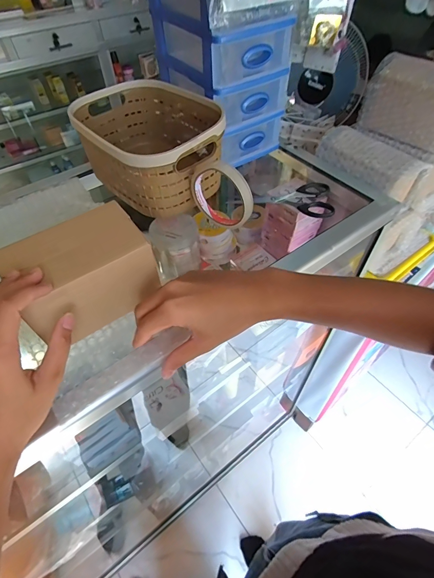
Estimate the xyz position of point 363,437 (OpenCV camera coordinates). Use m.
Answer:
(0.558, 0.568, 1.239)

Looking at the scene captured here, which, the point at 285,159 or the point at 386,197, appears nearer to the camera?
the point at 386,197

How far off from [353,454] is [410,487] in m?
0.203

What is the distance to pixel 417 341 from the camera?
30.5 centimetres

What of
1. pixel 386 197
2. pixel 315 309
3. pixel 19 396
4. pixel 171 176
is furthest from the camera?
pixel 386 197

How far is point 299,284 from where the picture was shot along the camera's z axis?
292 mm

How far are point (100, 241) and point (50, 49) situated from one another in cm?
148.9

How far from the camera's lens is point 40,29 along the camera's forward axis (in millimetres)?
1322

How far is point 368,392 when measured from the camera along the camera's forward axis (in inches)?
51.25

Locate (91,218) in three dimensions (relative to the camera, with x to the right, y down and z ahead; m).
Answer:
(-0.121, -0.069, 0.315)

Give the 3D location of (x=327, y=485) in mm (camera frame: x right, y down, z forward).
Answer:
(391, 695, 1149)

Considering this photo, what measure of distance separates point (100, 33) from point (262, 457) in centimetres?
185.5

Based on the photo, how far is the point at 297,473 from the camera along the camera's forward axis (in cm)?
117.4

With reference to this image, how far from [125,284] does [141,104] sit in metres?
0.354

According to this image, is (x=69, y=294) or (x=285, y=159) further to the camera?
(x=285, y=159)

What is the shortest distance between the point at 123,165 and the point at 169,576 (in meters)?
1.209

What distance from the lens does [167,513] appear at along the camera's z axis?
0.945 metres

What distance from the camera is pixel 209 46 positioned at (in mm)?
397

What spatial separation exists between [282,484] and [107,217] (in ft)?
3.859

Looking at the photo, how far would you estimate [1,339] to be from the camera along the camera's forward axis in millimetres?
237

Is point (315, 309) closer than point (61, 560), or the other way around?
point (315, 309)

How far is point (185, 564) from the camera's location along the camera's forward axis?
101.8cm

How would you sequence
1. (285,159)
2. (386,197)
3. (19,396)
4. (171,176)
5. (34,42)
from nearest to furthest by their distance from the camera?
(19,396) → (171,176) → (386,197) → (285,159) → (34,42)
